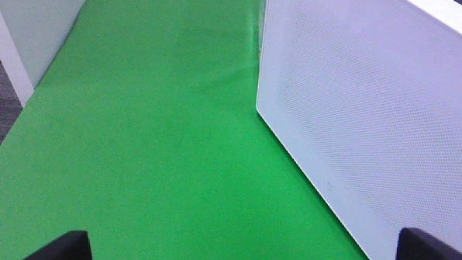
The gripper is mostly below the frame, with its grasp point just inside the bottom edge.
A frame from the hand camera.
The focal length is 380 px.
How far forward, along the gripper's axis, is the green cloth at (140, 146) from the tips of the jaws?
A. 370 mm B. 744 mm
A
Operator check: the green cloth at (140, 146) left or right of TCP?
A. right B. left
B
